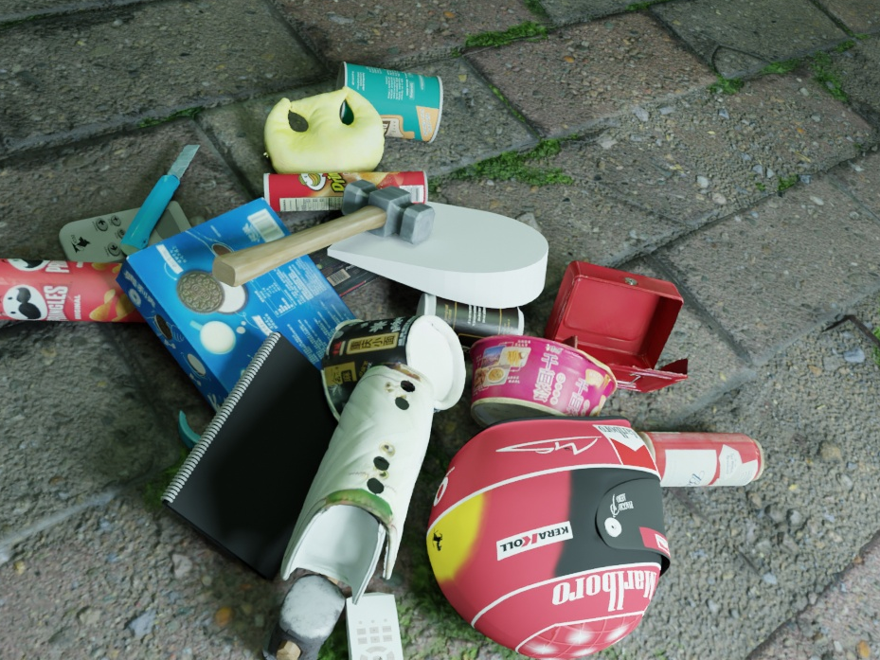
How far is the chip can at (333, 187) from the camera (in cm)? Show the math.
Edges: (264, 193), (428, 190)
Physical size across the line of sight ≈ 22.2 cm
Apparent size = √((428 − 264)² + (193 − 190)²) = 164 px
Focal length ≈ 870 px
Depth = focal length × physical size / apparent size = 870 × 22.2 / 164 = 117.8 cm
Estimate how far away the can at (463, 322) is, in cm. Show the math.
Edges: (416, 312), (524, 329)
Physical size across the line of sight ≈ 13.9 cm
Apparent size = √((524 − 416)² + (329 − 312)²) = 109 px
Depth = focal length × physical size / apparent size = 870 × 13.9 / 109 = 110.9 cm
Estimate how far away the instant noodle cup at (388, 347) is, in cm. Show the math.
Edges: (320, 370), (465, 370)
Physical size across the line of sight ≈ 15.9 cm
Apparent size = 465 − 320 = 145 px
Depth = focal length × physical size / apparent size = 870 × 15.9 / 145 = 95.4 cm
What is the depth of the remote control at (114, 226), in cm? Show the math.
Edges: (62, 248), (191, 222)
Physical size across the line of sight ≈ 16.1 cm
Apparent size = √((191 − 62)² + (248 − 222)²) = 132 px
Depth = focal length × physical size / apparent size = 870 × 16.1 / 132 = 106.1 cm
